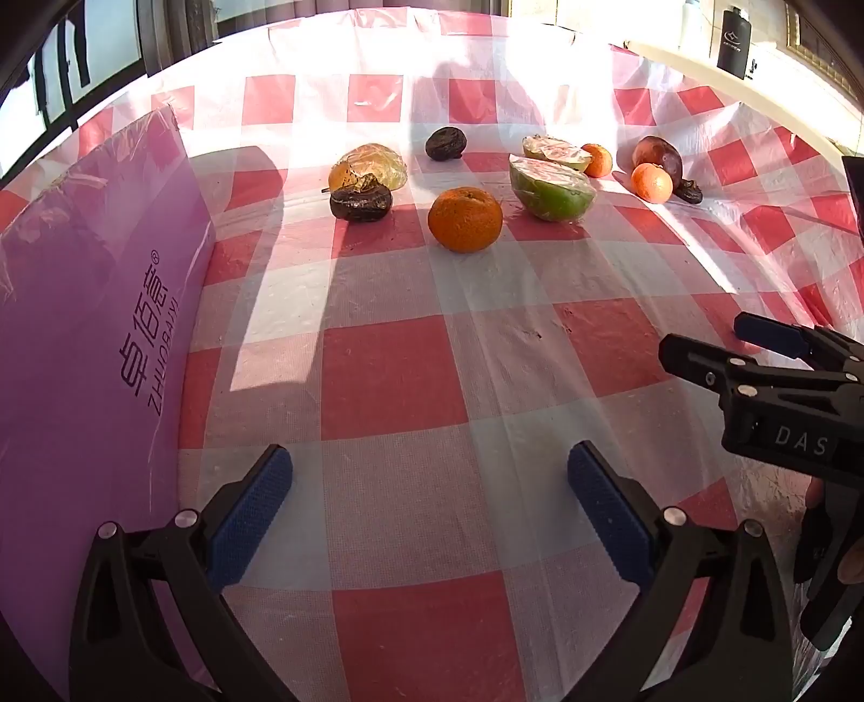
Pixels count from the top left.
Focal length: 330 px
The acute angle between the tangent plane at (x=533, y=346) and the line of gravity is 90°.
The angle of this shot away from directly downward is 37°.
